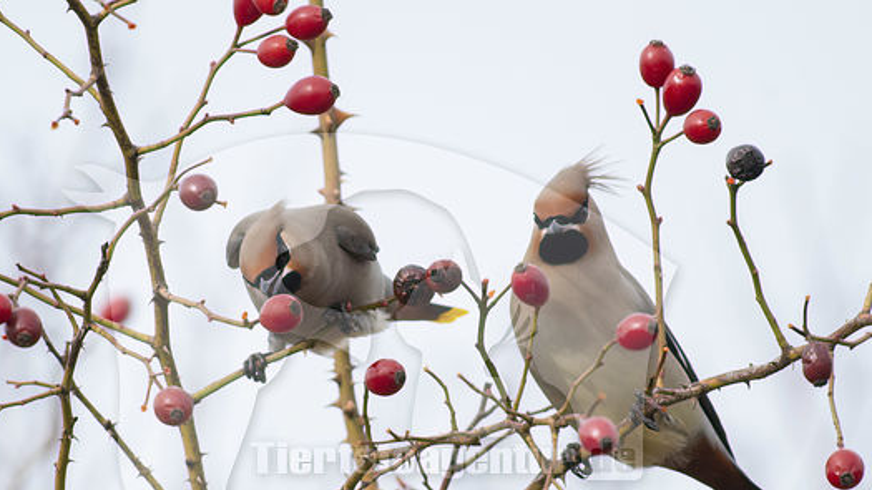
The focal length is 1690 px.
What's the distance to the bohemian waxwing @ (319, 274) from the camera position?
Judging by eye, the bohemian waxwing @ (319, 274) is 0.724 m from the camera.
